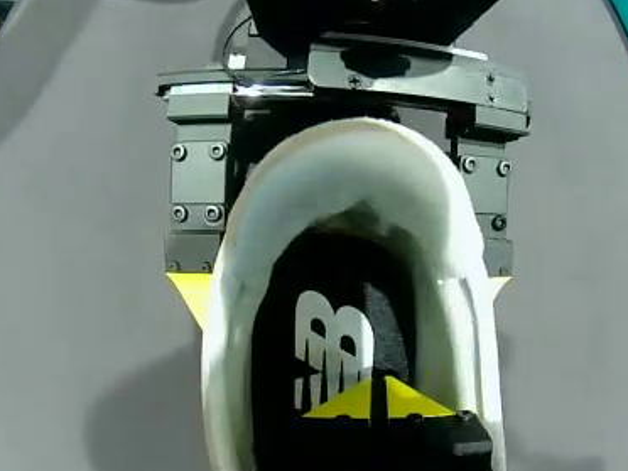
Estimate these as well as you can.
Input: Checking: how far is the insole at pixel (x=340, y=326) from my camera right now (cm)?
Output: 12.4 centimeters
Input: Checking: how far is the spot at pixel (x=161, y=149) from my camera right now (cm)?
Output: 18.2 centimeters
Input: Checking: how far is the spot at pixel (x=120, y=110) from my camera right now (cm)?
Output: 18.7 centimeters
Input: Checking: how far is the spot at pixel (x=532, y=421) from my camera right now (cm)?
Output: 15.2 centimeters
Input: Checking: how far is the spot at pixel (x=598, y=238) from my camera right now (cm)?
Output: 16.9 centimeters
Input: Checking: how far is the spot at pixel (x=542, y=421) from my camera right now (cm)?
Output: 15.1 centimeters
